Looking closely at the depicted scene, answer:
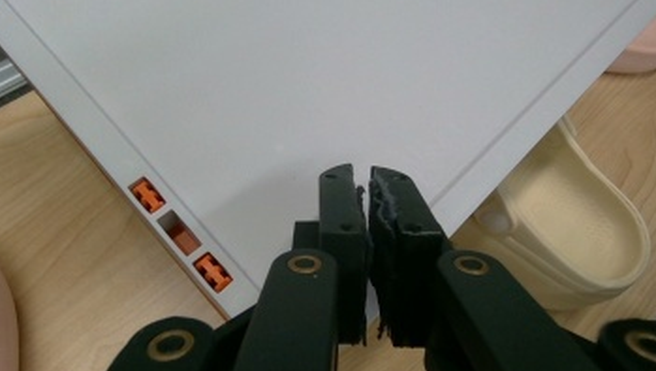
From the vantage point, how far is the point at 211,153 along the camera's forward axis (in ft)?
0.37

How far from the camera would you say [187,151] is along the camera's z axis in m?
0.11

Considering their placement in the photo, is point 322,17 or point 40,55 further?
point 322,17

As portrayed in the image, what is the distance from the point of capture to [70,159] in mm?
282

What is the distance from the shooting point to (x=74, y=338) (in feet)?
0.78

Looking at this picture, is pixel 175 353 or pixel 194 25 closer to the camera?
pixel 175 353

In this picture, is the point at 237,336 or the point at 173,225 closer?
the point at 237,336

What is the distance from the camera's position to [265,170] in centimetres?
11.4

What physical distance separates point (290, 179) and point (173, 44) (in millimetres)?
56

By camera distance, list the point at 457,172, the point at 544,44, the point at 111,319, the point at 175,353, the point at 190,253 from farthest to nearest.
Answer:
the point at 111,319
the point at 544,44
the point at 457,172
the point at 190,253
the point at 175,353

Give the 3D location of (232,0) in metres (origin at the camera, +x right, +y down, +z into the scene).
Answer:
(-0.031, -0.060, 0.134)

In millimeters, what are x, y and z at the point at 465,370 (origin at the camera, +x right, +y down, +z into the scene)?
(24, 33, 71)

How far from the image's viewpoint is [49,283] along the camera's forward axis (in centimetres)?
24.8

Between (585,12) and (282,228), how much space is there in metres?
0.14

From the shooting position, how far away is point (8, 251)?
0.826ft

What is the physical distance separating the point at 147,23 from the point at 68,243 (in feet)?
0.64

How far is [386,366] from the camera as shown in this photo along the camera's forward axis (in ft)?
0.84

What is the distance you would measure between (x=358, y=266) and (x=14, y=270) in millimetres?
266

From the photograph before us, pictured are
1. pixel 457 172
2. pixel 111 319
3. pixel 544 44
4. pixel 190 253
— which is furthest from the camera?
pixel 111 319

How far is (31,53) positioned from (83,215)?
181 mm

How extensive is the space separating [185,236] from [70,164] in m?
0.23

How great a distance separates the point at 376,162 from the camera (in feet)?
0.40

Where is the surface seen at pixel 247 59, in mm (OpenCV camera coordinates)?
(-25, -39, 127)
